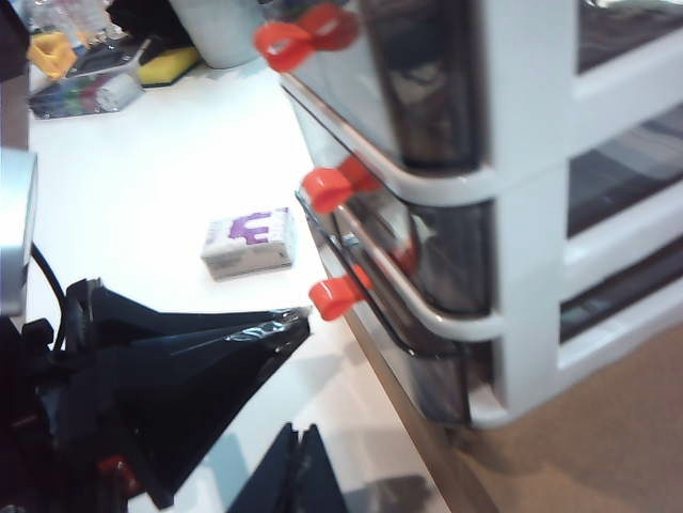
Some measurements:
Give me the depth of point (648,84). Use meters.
Somewhere near 0.110 m.
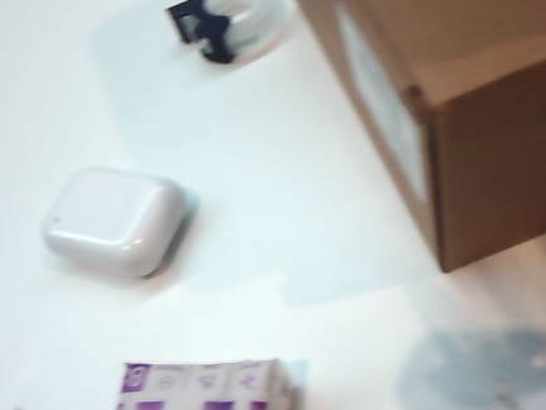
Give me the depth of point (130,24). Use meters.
Somewhere near 0.328 m.
